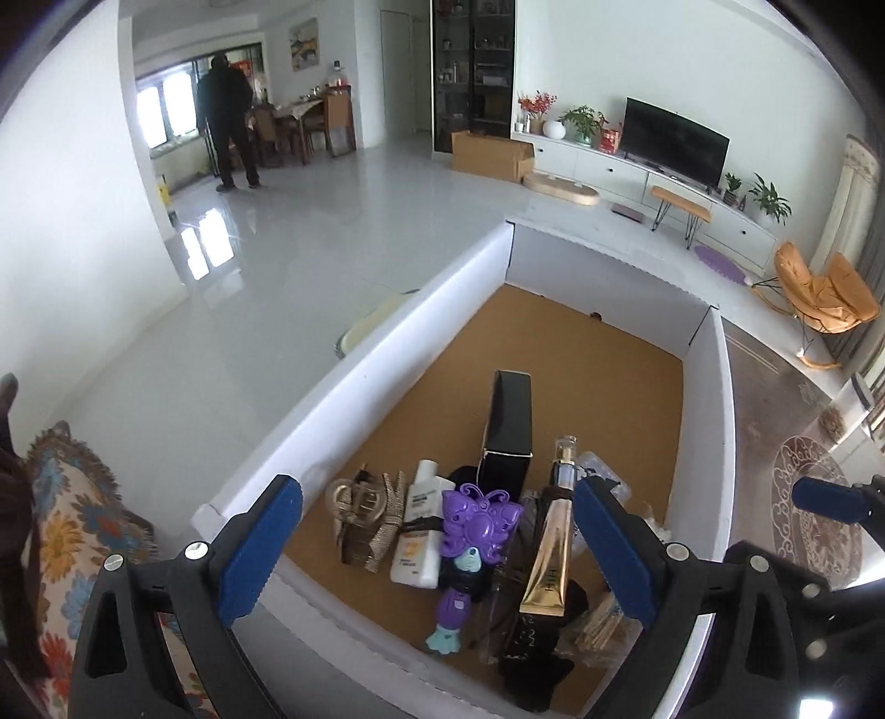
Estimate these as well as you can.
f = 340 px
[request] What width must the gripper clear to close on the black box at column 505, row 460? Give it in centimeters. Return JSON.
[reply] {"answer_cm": 3.0}
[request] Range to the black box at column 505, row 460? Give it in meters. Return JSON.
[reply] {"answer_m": 0.199}
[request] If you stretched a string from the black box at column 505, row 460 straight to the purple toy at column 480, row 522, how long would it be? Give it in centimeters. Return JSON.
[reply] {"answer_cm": 4.1}
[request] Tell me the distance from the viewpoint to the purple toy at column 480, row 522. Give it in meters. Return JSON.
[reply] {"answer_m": 0.181}
